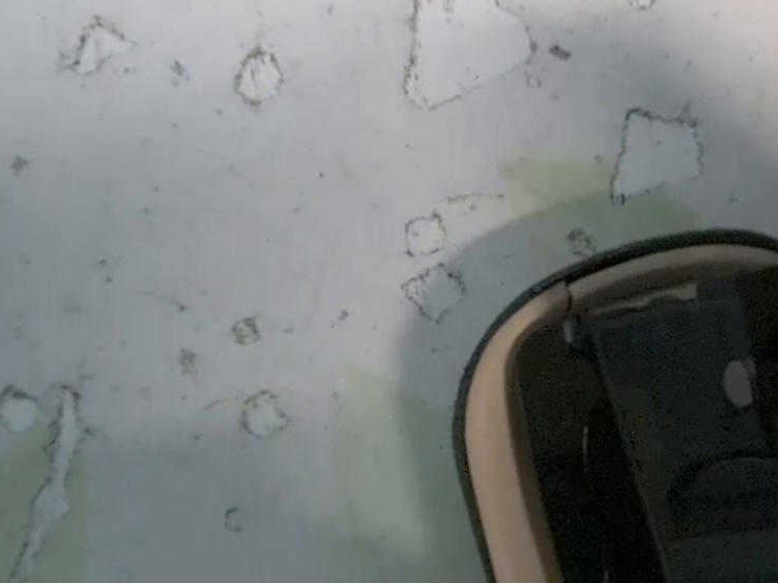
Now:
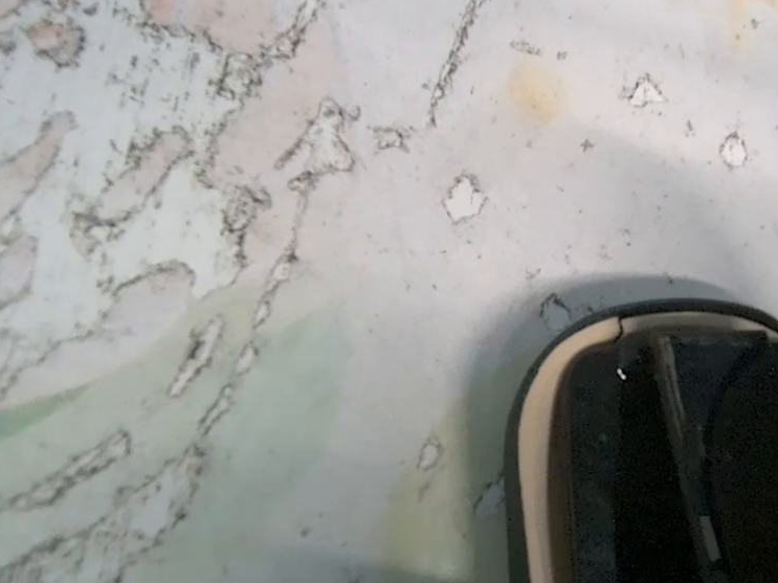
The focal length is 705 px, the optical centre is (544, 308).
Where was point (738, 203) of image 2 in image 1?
[278, 152]
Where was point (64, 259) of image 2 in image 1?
out of view
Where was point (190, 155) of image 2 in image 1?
out of view
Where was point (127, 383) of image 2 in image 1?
out of view
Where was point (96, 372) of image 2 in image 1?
out of view
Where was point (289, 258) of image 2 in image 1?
out of view
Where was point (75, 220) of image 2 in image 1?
out of view
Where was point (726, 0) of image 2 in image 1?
out of view
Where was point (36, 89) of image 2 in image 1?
out of view
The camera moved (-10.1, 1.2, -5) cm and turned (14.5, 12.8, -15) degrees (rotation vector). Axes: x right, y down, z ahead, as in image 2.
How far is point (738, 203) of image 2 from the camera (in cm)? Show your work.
Same point in image 1: (278, 152)
Lens distortion: small, but non-square pixels can throw off triangulation
Depth ≈ 14.9 cm
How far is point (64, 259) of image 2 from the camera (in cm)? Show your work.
Same point in image 1: out of view, so can't triangulate
Depth ≈ 10.0 cm
